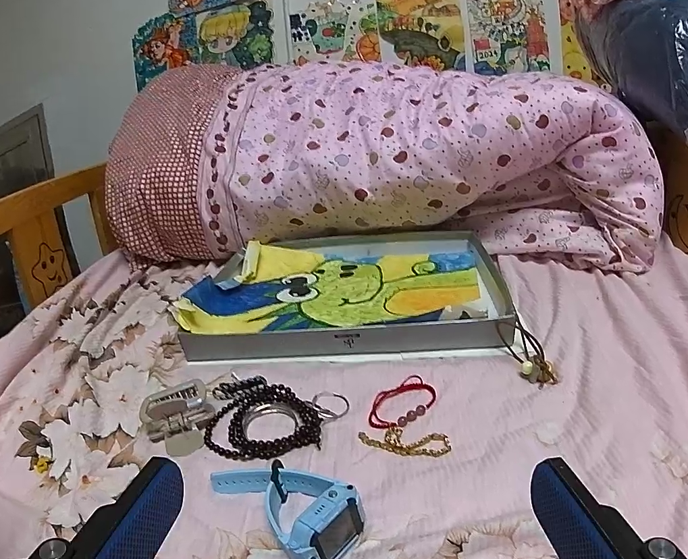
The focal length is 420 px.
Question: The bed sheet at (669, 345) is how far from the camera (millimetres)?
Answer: 308

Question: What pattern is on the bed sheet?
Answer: Large flowers

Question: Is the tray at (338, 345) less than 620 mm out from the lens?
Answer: Yes

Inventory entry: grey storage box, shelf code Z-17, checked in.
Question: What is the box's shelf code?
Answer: Z-17

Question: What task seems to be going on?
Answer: Sorting or tidying up accessories

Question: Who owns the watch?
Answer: I can't tell from the photo who owns it.

